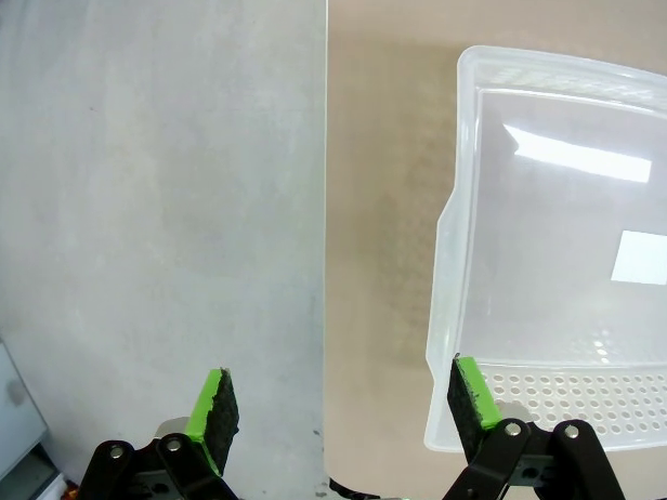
- Do you think the basket seen at (444, 260) or the grey floor seen at (146, 205) is closer to the camera?
- The basket.
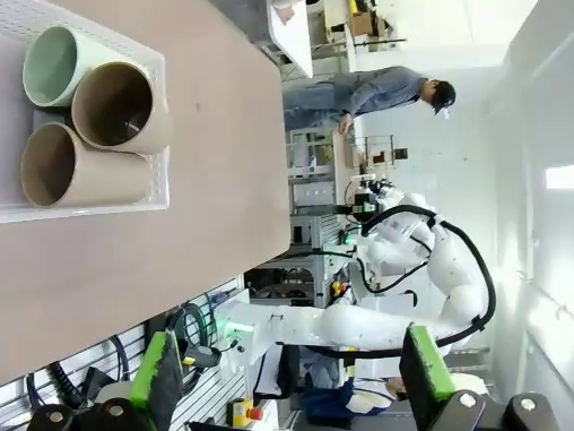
- Do you think the pale mint-green cup seen at (57, 63) or pixel (438, 143) is closer to the camera?
- The pale mint-green cup seen at (57, 63).
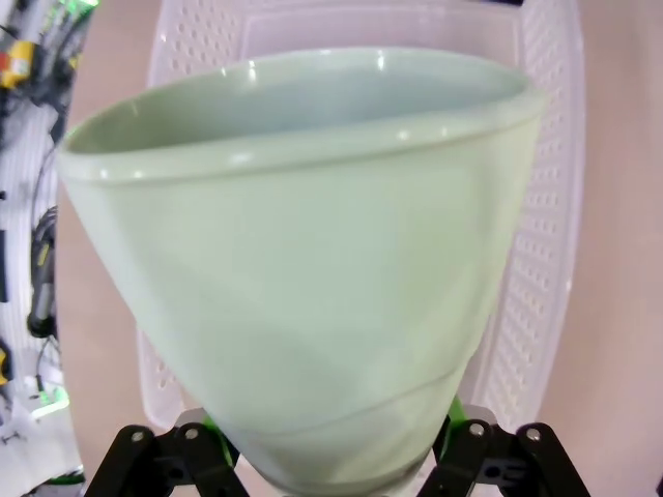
- Do you think pixel (134, 82) or pixel (498, 361) is closer to the camera?
- Pixel (498, 361).
